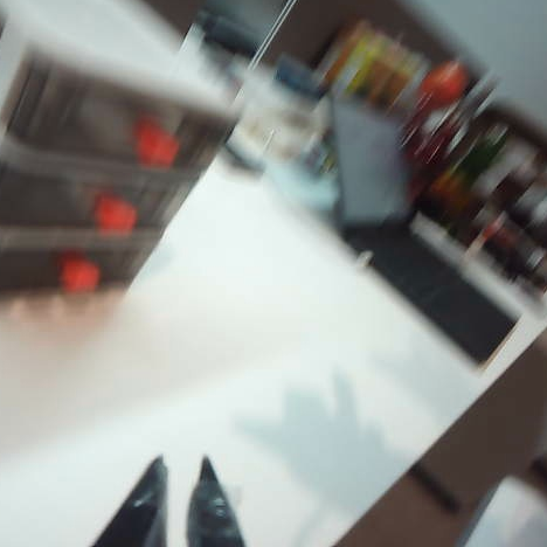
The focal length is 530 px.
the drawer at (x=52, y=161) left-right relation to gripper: Left
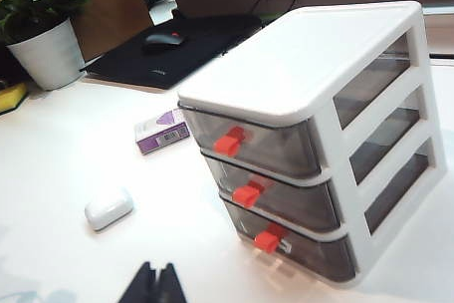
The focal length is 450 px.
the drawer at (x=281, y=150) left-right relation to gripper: Right
